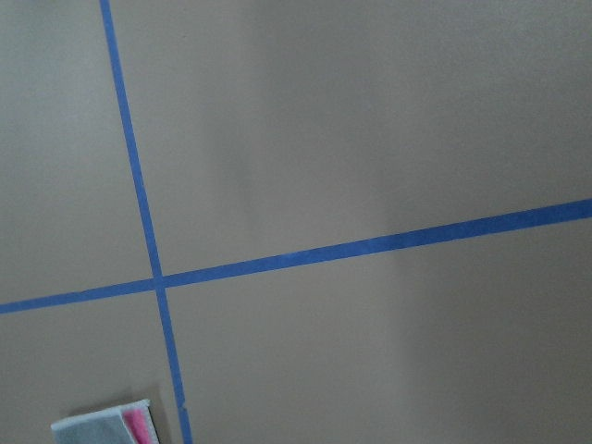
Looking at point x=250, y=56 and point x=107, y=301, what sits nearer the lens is point x=250, y=56.
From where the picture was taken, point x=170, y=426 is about 35.7 cm away.
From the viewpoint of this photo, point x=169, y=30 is 34.2 cm away.
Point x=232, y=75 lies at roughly 32.0 cm from the camera.
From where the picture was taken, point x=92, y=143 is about 38.2 cm away.
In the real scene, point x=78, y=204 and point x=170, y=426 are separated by 21.4 cm, point to point.
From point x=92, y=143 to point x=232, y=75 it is 15.4 cm.
